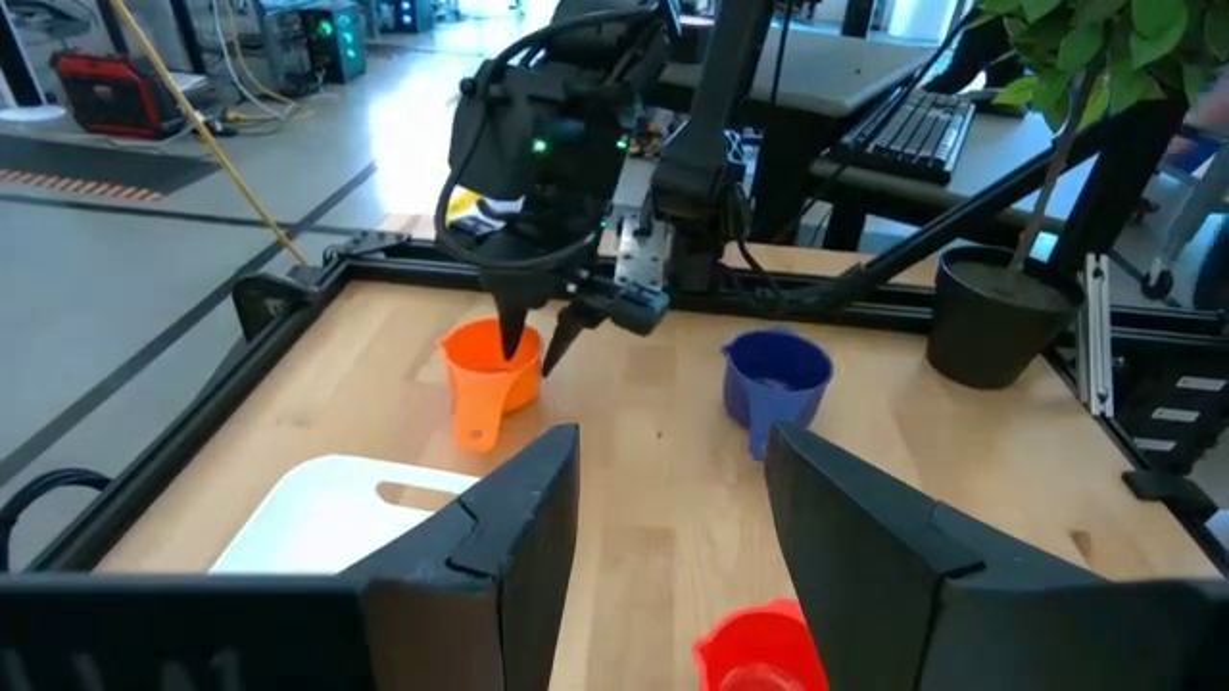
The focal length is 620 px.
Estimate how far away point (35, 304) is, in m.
2.11
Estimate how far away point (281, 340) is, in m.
0.55
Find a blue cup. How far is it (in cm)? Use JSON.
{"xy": [778, 367], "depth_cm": 52.8}
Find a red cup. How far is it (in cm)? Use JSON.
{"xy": [757, 655], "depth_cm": 33.3}
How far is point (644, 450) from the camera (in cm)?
48.2
